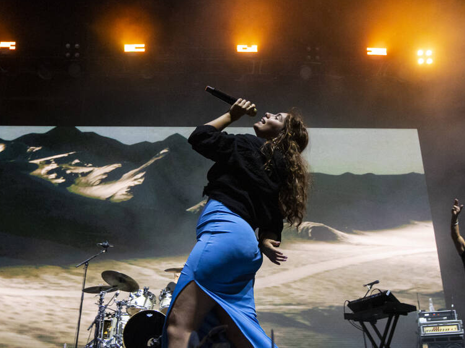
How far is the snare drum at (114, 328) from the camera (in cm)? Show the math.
Opposite edges: (104, 319), (128, 319)
True span ≈ 23.5 cm
Apparent span = 128 − 104 = 24 px
Focal length ≈ 390 px
Depth = focal length × true span ÷ apparent span = 390 × 23.5 ÷ 24 = 381.9 cm
